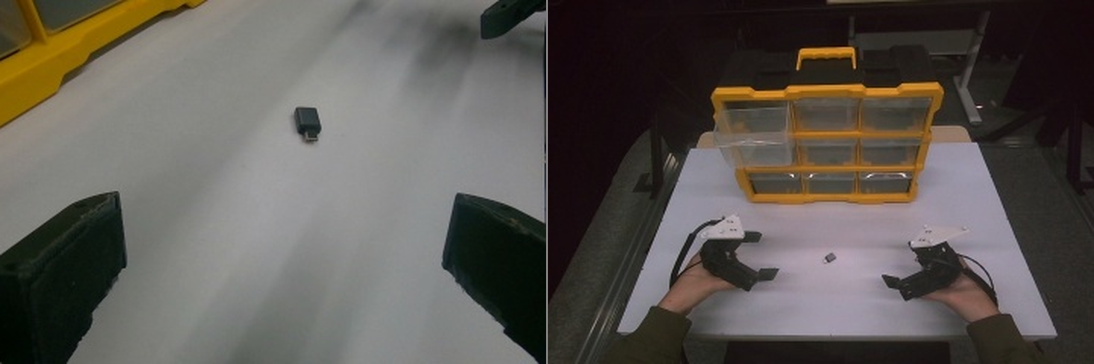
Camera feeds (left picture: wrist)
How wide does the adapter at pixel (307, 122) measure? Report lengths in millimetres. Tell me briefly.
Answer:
The width across the adapter at pixel (307, 122) works out to 16 millimetres.
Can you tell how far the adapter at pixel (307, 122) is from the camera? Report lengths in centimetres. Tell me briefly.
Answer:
The depth of the adapter at pixel (307, 122) is 21.2 centimetres.
